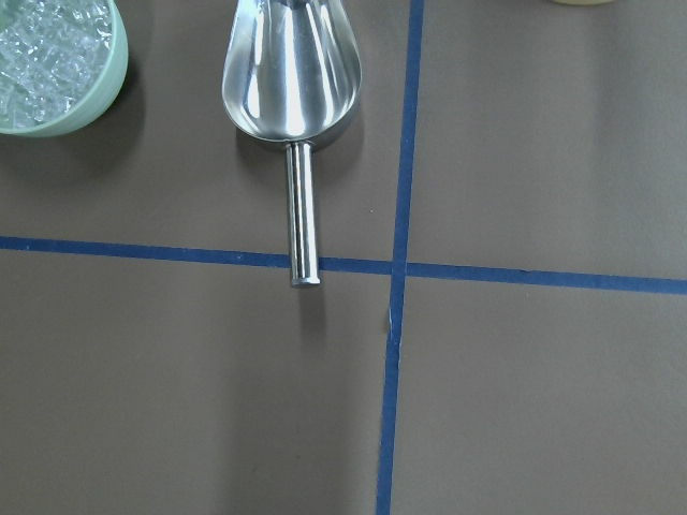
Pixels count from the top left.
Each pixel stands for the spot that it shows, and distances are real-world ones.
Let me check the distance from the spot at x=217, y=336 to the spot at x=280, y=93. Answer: 18.2 cm
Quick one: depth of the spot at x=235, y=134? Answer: 38.2 cm
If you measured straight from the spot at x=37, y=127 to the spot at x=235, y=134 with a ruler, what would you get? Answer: 13.3 cm
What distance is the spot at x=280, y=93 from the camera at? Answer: 35.4 cm
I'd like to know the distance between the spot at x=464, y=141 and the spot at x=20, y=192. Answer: 34.7 cm
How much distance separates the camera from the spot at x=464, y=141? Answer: 36.6 cm
